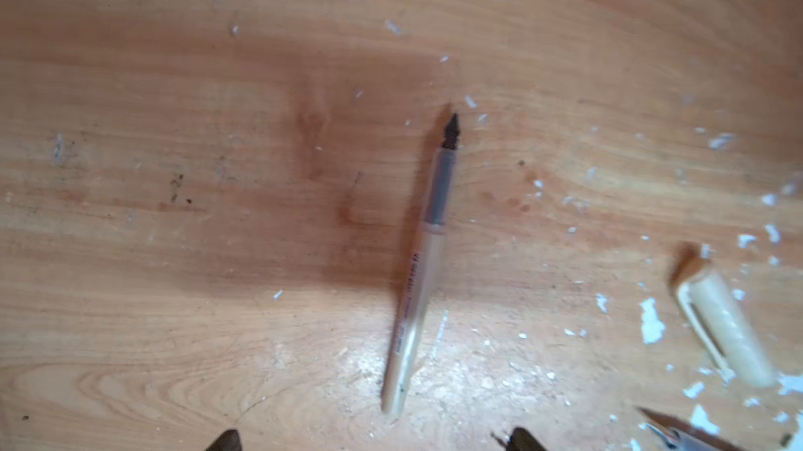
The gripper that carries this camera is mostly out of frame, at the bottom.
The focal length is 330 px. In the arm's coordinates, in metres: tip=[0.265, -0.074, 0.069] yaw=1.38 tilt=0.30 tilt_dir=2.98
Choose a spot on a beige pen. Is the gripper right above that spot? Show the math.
Beige pen: pixel (420, 269)
Spot straight below the gripper: (370, 351)
Gap right in the picture ≈ 0.020 m
Gap up in the picture ≈ 0.039 m
Picture right, in the arm's axes = (cos(yaw), sin(yaw)) = (cos(1.38), sin(1.38)) = (0.190, 0.982)
Picture up, in the arm's axes = (-sin(yaw), cos(yaw)) = (-0.982, 0.190)
Move = gap right × picture right + gap up × picture up = 0.020 × (0.190, 0.982) + 0.039 × (-0.982, 0.190) = (-0.034, 0.027) m
Target = tip + move = (0.265, -0.074) + (-0.034, 0.027) = (0.231, -0.047) m
Length of the move = √((-0.034)² + 0.027²) = 0.043 m
Lined up (within 0.02 m)? 0.043 ≥ 0.02, so no
